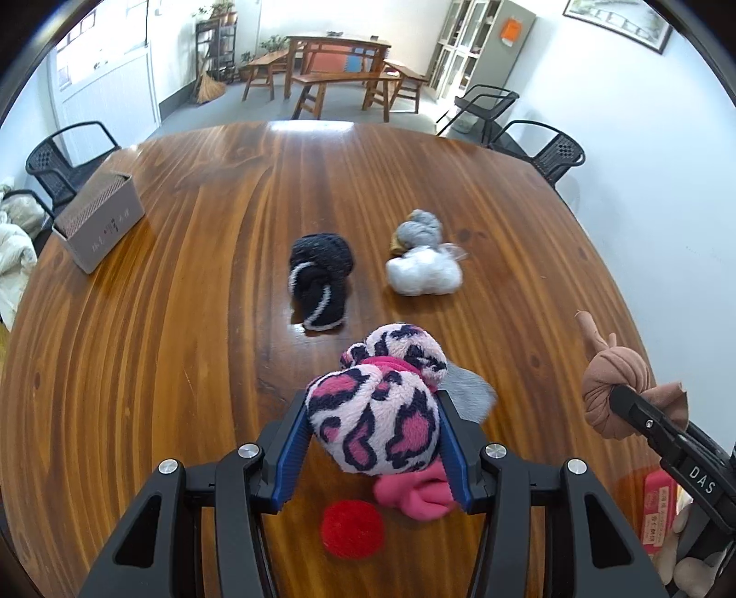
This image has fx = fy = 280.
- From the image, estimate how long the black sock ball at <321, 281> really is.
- ~7.9 cm
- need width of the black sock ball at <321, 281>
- ~4.7 cm
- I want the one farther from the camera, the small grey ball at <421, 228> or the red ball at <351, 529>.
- the small grey ball
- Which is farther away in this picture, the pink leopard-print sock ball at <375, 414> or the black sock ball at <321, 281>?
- the black sock ball
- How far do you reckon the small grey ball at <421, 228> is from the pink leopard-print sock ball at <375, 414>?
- ~21.3 cm
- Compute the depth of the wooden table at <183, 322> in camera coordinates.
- ~20.1 cm
